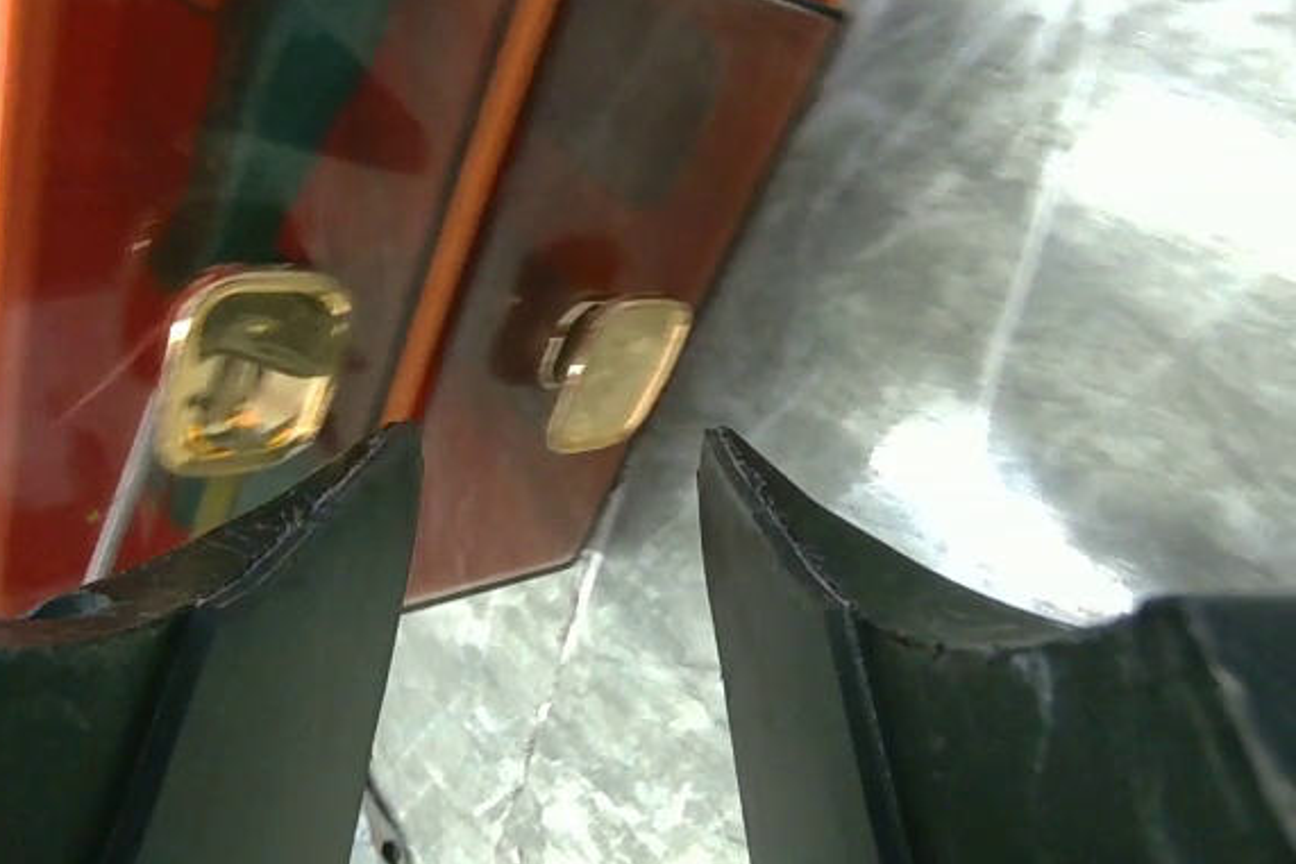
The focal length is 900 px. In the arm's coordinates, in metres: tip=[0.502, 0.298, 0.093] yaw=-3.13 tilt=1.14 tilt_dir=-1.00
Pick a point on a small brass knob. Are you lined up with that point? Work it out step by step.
Small brass knob: at (611, 354)
Where the gripper would land if it went straight down: (817, 417)
Error right in the image: about -0.018 m
Error up in the image: about 0.014 m
Image right, in the arm's axes = (cos(yaw), sin(yaw)) = (cos(-3.13), sin(-3.13)) = (-1.000, -0.012)
Image up, in the arm's axes = (-sin(yaw), cos(yaw)) = (0.012, -1.000)
Move = error right * image right + error up * image up = -0.018 * (-1.000, -0.012) + 0.014 * (0.012, -1.000) = (0.018, -0.014) m
Goal = tip + move = (0.502, 0.298) + (0.018, -0.014) = (0.520, 0.284) m
Distance to move = sqrt(0.018^2 + (-0.014)^2) = 0.023 m
Lined up (within 0.02 m)? 0.023 >= 0.02, so no
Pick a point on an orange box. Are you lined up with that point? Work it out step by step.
Orange box: at (198, 30)
Where the gripper would land if it went straight down: (817, 417)
Error right in the image: about -0.007 m
Error up in the image: about 0.060 m
Image right, in the arm's axes = (cos(yaw), sin(yaw)) = (cos(-3.13), sin(-3.13)) = (-1.000, -0.012)
Image up, in the arm's axes = (-sin(yaw), cos(yaw)) = (0.012, -1.000)
Move = error right * image right + error up * image up = -0.007 * (-1.000, -0.012) + 0.060 * (0.012, -1.000) = (0.008, -0.060) m
Goal = tip + move = (0.502, 0.298) + (0.008, -0.060) = (0.510, 0.238) m
Distance to move = sqrt(0.008^2 + (-0.060)^2) = 0.061 m
Lined up (within 0.02 m)? 0.061 >= 0.02, so no
